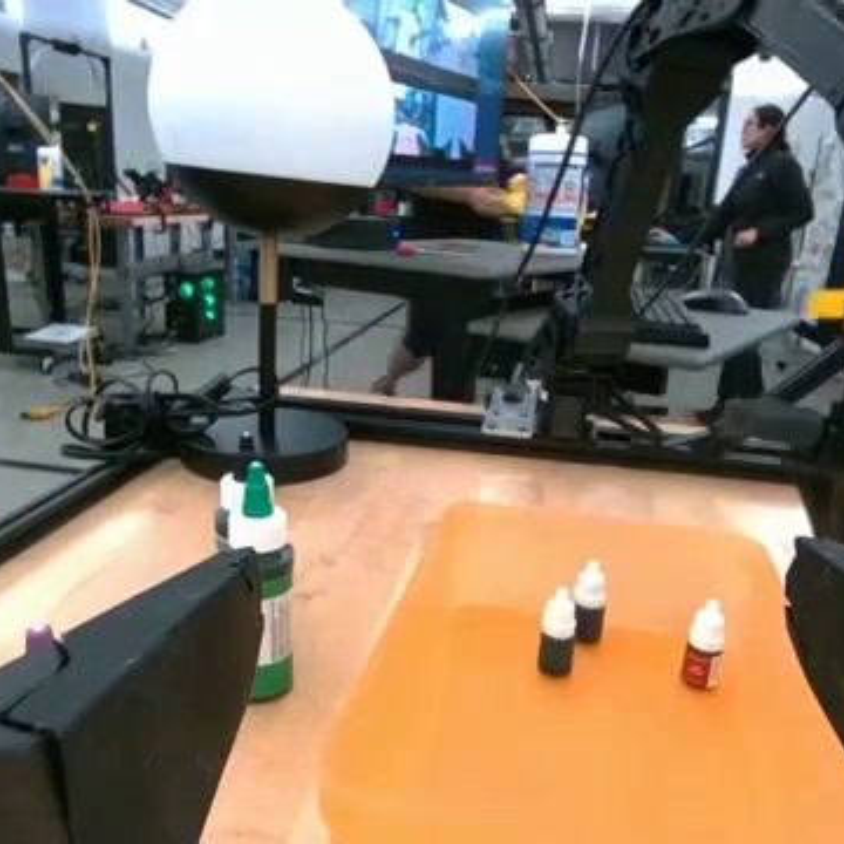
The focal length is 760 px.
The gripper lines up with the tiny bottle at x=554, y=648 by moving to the right.
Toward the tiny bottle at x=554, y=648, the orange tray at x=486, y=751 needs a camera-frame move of 2 in to the right, 1 in up and 2 in forward.
